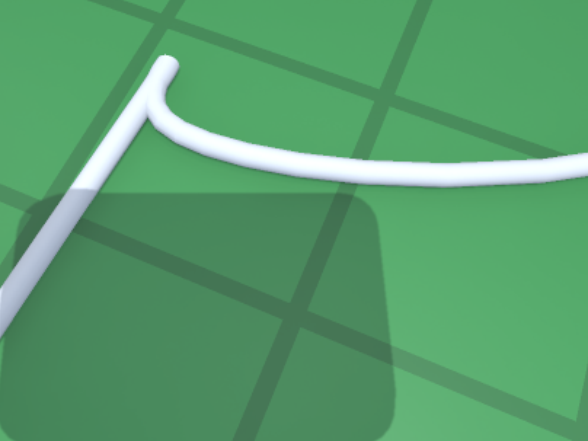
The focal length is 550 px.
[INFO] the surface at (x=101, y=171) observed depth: 11.7cm
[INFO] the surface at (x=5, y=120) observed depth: 12.6cm
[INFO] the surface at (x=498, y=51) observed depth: 14.7cm
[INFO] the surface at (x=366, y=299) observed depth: 11.5cm
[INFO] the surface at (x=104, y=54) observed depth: 13.7cm
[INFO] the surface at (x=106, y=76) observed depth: 13.4cm
